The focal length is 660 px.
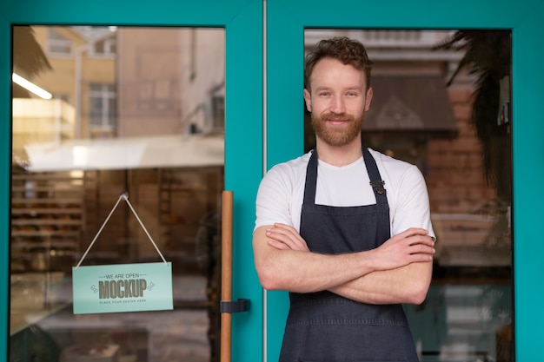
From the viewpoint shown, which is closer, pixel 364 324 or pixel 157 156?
pixel 364 324

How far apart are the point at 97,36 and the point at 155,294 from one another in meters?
1.68

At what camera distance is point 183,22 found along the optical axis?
222 centimetres

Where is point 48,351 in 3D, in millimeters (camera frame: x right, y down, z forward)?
(-837, 637, 2477)

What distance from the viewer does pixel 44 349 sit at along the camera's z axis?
2486 mm

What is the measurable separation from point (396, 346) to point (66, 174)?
222 inches

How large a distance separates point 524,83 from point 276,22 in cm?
87

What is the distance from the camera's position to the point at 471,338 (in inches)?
184

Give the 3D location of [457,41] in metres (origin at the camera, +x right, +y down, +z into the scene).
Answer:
(0.79, -0.59, 2.81)

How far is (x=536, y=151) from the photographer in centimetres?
224

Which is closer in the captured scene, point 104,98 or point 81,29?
point 81,29

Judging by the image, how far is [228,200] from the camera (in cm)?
203

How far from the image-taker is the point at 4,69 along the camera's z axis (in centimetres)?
221

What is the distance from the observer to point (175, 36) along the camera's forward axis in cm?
474

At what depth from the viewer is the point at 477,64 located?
278 centimetres

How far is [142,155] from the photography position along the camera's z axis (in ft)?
24.5

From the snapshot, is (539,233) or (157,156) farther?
(157,156)

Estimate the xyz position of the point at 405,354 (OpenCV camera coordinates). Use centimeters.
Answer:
(35, 45, 171)

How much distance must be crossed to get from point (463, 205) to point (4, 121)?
594 centimetres

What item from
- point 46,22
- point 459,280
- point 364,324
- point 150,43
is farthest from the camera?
point 459,280

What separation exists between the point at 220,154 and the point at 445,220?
16.9 feet

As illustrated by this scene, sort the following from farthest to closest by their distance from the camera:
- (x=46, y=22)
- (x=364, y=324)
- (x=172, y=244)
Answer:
(x=172, y=244), (x=46, y=22), (x=364, y=324)

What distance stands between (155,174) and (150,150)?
0.34 m
